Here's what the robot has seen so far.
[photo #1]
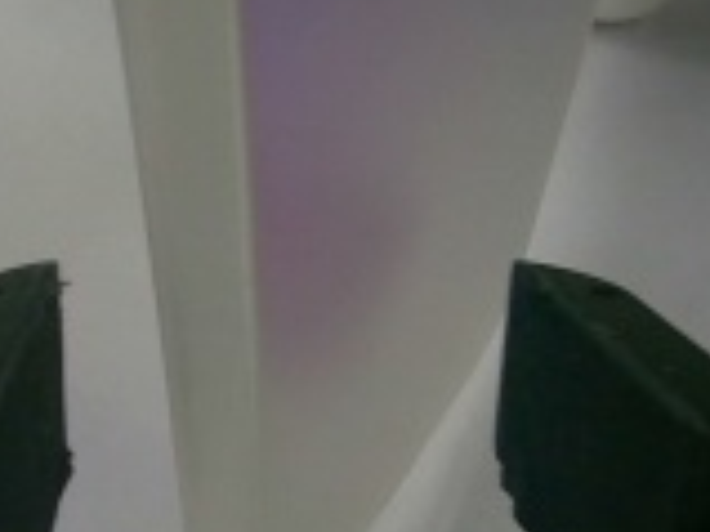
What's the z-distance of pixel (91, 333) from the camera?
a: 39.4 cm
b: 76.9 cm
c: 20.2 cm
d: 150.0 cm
c
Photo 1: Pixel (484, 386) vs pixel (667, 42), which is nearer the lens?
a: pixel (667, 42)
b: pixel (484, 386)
b
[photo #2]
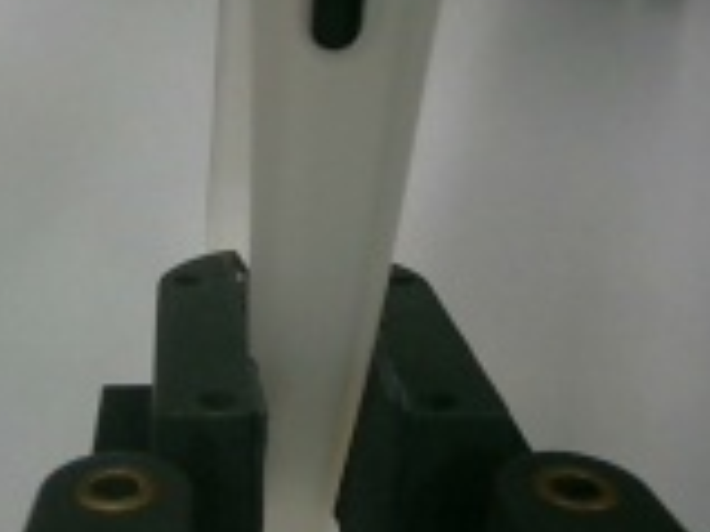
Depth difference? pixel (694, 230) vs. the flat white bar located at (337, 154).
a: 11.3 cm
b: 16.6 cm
b
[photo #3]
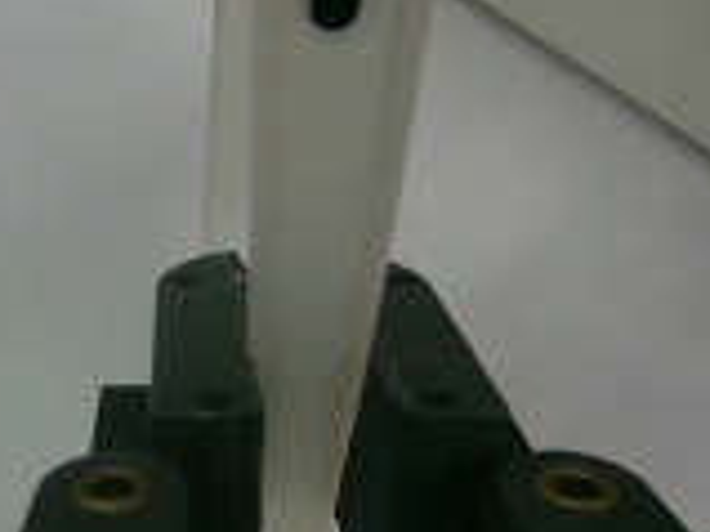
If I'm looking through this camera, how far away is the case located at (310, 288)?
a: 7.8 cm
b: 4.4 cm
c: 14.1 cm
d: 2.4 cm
a
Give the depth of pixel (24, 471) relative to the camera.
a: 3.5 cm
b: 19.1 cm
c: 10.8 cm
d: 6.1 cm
b
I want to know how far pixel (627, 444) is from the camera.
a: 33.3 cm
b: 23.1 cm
b
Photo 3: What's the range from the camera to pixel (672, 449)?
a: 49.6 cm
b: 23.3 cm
b
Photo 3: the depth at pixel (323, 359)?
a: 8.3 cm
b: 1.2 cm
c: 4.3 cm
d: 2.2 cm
a
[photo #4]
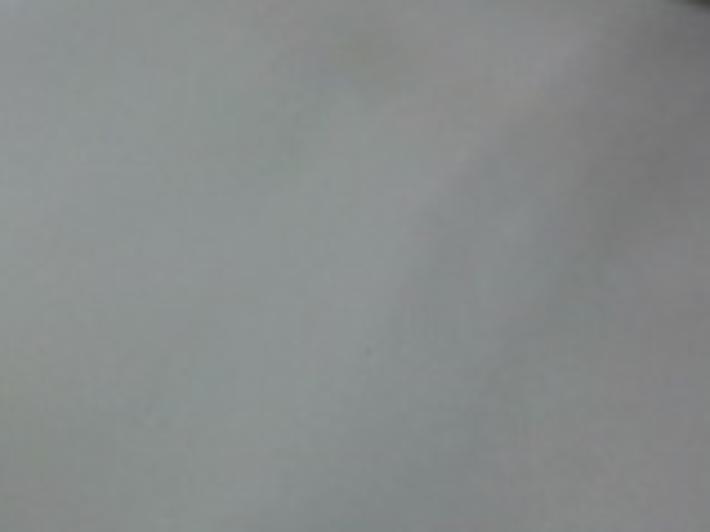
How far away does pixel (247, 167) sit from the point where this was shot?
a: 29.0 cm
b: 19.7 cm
a
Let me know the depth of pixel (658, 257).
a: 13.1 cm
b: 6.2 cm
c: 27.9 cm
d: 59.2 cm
c
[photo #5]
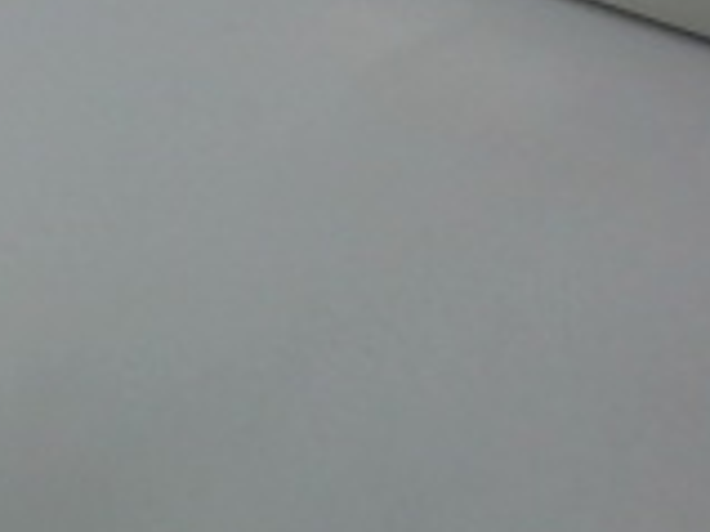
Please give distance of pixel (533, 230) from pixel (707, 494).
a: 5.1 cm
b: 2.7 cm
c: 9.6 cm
c
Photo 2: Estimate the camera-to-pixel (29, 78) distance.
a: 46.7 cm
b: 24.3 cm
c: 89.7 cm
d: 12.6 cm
b
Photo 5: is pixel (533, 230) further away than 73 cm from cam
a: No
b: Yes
a
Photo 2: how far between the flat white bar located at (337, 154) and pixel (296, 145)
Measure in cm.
0.3 cm.
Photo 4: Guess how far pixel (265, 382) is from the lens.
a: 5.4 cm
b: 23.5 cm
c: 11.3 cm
b
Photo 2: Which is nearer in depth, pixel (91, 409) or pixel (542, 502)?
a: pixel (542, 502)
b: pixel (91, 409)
a
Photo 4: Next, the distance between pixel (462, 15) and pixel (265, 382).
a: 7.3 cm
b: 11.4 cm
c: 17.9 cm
c
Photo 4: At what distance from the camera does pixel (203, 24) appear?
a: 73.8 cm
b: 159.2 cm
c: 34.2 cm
c
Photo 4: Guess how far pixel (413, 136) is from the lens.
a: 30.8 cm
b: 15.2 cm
a
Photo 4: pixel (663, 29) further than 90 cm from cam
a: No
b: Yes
a
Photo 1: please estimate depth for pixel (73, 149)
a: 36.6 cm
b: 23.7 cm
b
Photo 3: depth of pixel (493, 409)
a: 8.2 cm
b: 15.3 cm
a
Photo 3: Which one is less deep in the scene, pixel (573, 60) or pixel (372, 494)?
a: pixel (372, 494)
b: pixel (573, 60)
a
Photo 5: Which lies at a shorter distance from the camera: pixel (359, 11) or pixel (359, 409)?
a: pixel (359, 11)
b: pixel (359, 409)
b
